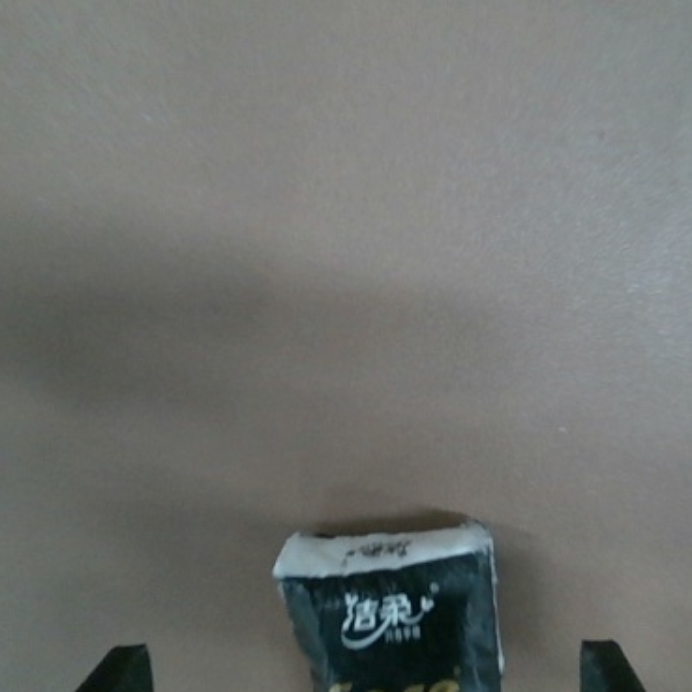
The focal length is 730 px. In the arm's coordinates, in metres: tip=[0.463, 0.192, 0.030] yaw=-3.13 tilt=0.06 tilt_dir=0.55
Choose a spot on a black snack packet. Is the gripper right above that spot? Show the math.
Black snack packet: pixel (402, 681)
Where the gripper would land: (367, 657)
Gap right in the image ~ 0.008 m
Gap up in the image ~ -0.003 m
Image right, in the arm's axes = (cos(yaw), sin(yaw)) = (cos(-3.13), sin(-3.13)) = (-1.000, -0.012)
Image up, in the arm's axes = (-sin(yaw), cos(yaw)) = (0.012, -1.000)
Move = gap right * image right + gap up * image up = 0.008 * (-1.000, -0.012) + (-0.003) * (0.012, -1.000) = (-0.008, 0.003) m
Goal = tip + move = (0.463, 0.192) + (-0.008, 0.003) = (0.455, 0.195) m
Length of the move = sqrt((-0.008)**2 + 0.003**2) = 0.009 m
Lined up (within 0.02 m)? 0.009 < 0.02, so yes
